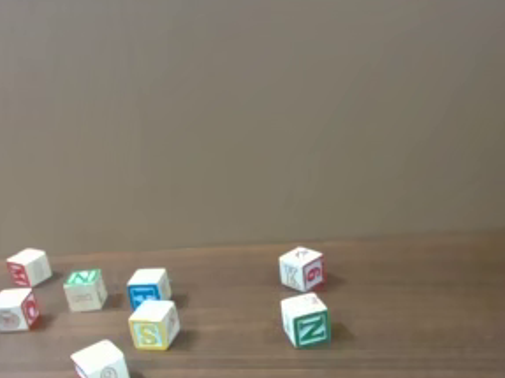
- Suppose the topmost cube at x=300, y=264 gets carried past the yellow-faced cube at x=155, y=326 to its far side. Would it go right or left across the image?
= left
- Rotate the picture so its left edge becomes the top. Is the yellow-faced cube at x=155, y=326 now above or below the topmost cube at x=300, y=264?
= above
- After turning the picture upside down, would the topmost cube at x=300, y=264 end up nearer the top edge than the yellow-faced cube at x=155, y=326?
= no
